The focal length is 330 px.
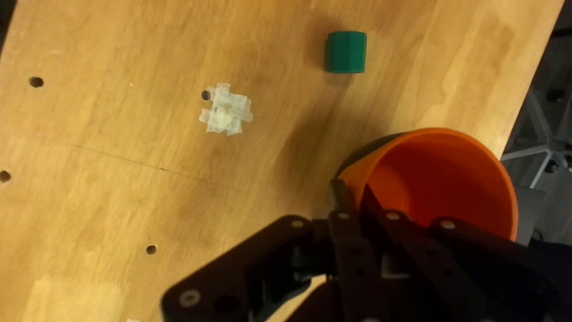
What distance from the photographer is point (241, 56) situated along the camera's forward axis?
31.8 cm

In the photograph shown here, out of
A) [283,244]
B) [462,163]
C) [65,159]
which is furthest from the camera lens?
[65,159]

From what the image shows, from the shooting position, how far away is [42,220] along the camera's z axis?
0.280 m

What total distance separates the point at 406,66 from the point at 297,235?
35.0cm

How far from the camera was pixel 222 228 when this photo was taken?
349mm

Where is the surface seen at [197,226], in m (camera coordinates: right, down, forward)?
(-0.092, 0.065, 0.337)

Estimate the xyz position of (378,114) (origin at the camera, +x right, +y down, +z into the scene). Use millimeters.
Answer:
(112, -59, 399)

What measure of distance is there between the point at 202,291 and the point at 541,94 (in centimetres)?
204.1

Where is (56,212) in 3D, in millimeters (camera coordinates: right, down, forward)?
(-199, 43, 283)

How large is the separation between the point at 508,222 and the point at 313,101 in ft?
0.763

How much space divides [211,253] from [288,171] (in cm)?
12.2

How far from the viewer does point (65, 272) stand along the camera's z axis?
29.5 cm

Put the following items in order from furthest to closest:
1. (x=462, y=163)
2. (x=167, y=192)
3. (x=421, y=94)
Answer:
(x=421, y=94), (x=167, y=192), (x=462, y=163)

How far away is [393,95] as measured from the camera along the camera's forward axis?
0.402 m

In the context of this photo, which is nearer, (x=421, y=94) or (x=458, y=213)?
(x=458, y=213)

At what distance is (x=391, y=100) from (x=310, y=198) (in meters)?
0.155

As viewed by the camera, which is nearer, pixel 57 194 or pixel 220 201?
pixel 57 194

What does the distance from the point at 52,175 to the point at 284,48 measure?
0.784ft

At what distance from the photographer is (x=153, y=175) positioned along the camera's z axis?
0.308 meters

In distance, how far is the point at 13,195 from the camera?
26.8 centimetres

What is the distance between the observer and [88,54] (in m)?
0.266

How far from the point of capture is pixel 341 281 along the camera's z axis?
0.083 meters

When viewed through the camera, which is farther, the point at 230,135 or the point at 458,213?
the point at 230,135
